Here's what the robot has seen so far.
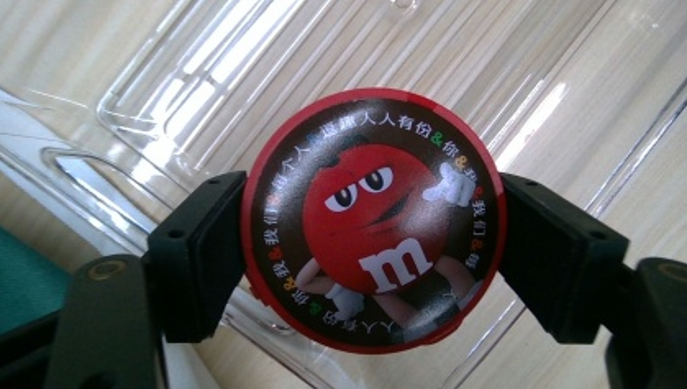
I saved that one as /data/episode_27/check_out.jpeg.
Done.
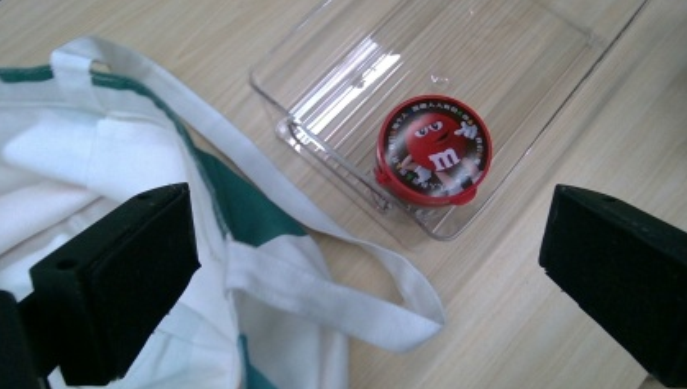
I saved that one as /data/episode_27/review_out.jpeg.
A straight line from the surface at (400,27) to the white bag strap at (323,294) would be 25cm long.
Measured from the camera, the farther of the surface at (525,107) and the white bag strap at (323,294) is the surface at (525,107).
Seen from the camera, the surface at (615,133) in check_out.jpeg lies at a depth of 17cm.
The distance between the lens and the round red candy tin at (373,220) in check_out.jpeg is 8cm.
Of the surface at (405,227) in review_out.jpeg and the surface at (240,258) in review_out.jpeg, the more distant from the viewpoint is the surface at (405,227) in review_out.jpeg.
